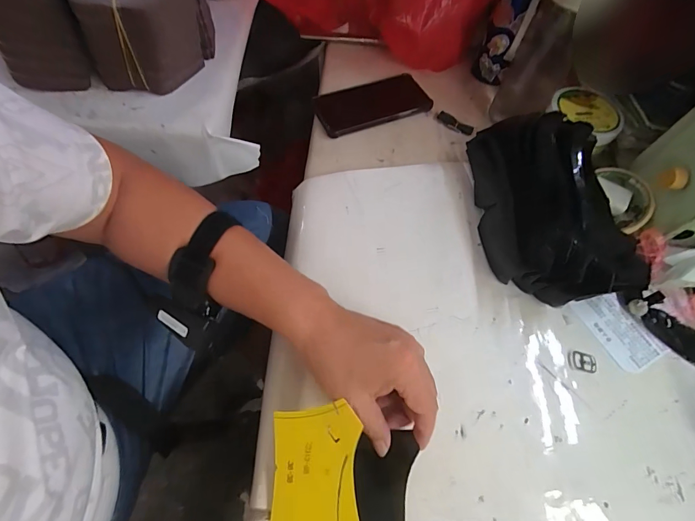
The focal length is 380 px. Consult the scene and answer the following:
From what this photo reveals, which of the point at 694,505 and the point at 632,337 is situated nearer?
the point at 694,505

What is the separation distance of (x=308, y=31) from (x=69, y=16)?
0.55m

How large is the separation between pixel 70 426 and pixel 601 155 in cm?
69.2

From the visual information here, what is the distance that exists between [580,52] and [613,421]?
465 millimetres

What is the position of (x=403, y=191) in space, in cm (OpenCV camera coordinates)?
(7.2, -8.9, 49.8)

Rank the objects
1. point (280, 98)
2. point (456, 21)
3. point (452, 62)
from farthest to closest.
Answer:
1. point (280, 98)
2. point (452, 62)
3. point (456, 21)

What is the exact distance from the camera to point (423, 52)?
634mm

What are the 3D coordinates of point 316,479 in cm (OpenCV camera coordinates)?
(-2.5, 17.2, 29.9)

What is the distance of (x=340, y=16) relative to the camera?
2.555 ft

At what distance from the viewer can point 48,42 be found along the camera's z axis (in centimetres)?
43.2

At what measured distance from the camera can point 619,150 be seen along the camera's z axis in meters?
0.55

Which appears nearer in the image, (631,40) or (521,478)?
(521,478)

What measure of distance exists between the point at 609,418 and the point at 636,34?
1.569 ft

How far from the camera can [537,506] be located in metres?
0.33

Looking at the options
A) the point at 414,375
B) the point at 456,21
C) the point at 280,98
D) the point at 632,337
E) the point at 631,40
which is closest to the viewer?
the point at 414,375

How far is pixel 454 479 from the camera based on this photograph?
1.095 feet

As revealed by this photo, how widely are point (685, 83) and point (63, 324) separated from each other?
0.86 metres

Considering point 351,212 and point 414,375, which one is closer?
point 414,375

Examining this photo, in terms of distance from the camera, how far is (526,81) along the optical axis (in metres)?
0.56

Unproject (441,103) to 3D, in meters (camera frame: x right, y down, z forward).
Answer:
(0.156, -0.261, 0.638)

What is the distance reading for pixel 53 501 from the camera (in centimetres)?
25.9

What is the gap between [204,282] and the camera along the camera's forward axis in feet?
1.07

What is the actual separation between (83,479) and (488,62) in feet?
2.47
